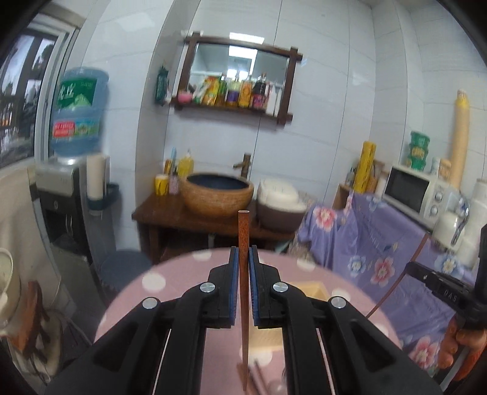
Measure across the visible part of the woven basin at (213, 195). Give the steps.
True size ≈ 34.4 cm
Opposite edges: (181, 190), (250, 200)
Apparent size = √((250 − 181)² + (200 − 190)²) = 70 px
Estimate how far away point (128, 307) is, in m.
0.338
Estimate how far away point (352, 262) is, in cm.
93.1
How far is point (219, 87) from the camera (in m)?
0.943
